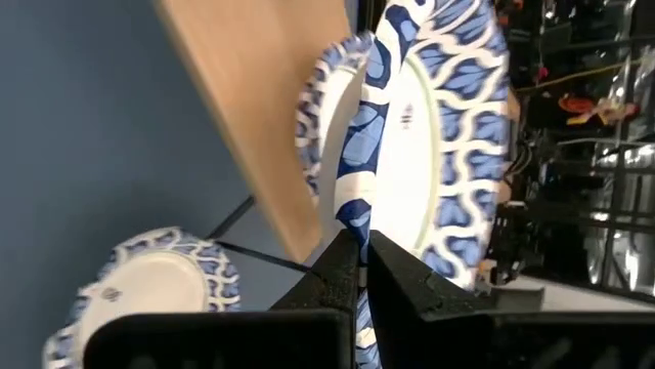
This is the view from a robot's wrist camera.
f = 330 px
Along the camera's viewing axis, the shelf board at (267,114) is 28.0 centimeters out.
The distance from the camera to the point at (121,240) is 31.6 centimeters.
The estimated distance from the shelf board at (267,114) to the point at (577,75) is 317.6 centimeters.
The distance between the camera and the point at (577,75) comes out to 259.4 centimeters.
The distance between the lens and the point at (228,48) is 24.0 centimeters.
